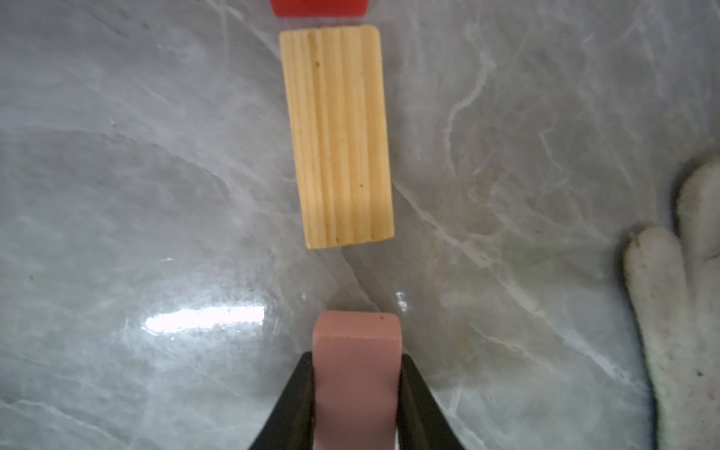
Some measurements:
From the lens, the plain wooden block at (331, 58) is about 7.3cm away.
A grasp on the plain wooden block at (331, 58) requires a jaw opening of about 2.9cm.
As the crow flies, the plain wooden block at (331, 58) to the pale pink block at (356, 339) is 8.1cm.
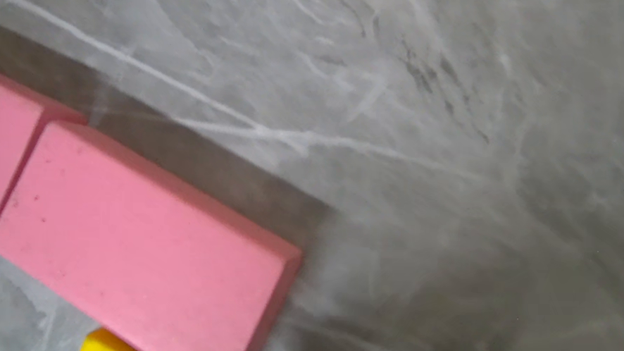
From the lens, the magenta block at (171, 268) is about 9.5cm away.
